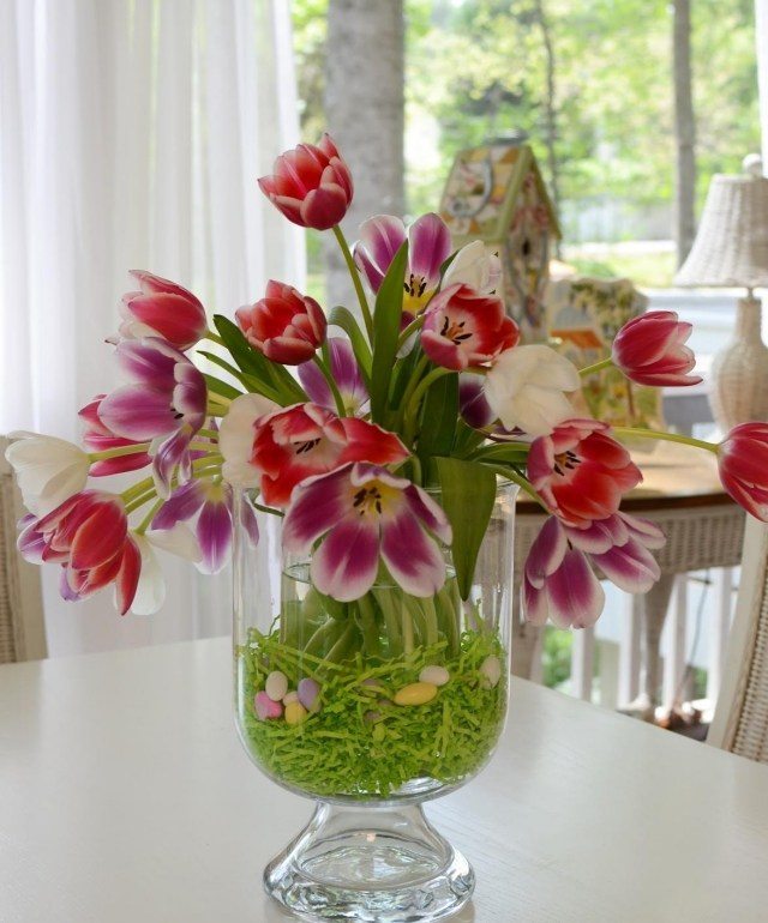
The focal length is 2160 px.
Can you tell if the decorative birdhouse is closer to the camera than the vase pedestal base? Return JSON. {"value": false}
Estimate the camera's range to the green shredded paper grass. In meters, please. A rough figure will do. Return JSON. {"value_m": 1.5}
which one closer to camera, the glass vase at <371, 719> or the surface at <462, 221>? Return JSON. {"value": "glass vase at <371, 719>"}
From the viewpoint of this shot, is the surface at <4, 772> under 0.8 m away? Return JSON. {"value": false}
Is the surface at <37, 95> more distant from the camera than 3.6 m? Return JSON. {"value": false}
